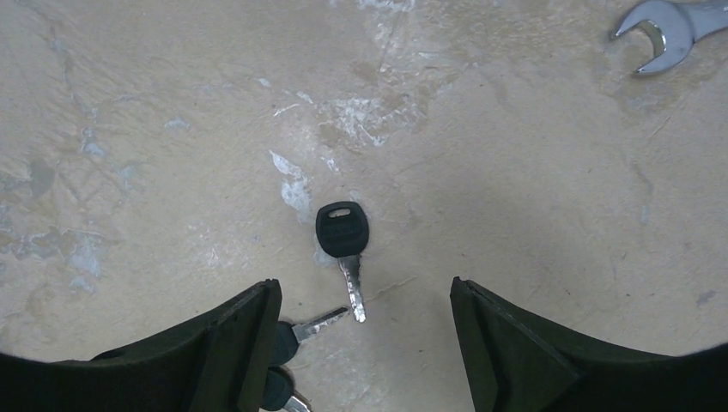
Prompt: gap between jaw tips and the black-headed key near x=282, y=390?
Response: 9.7 cm.

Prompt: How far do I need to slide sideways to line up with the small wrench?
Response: Right by 14.9 cm.

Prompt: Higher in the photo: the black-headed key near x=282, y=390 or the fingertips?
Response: The fingertips.

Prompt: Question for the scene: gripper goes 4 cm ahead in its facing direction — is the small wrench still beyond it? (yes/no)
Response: Yes.

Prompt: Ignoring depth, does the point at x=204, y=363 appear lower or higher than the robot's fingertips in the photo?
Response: Lower.

